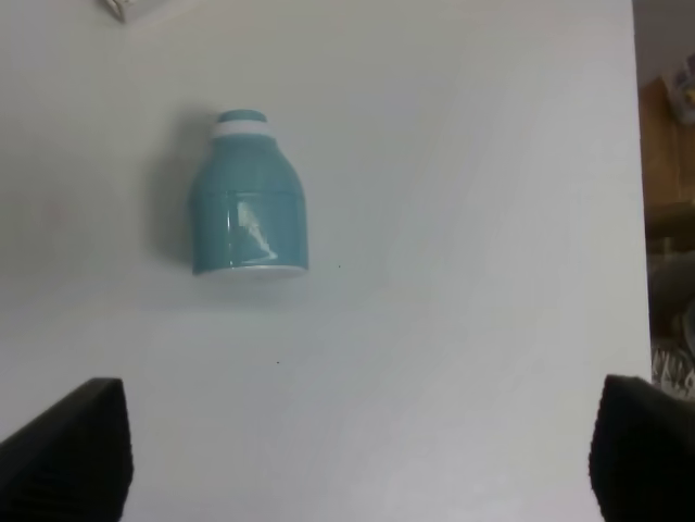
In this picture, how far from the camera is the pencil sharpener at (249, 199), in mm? Maybe 319 mm.
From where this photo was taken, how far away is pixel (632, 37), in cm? Depth: 48.8 cm.
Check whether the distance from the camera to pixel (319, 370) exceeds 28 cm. Yes.
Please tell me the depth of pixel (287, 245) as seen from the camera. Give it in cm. Close to 32.7 cm.
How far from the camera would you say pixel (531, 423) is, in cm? Looks like 41.4 cm.
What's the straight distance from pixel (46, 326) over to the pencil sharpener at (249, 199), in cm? My estimate is 15.0 cm.
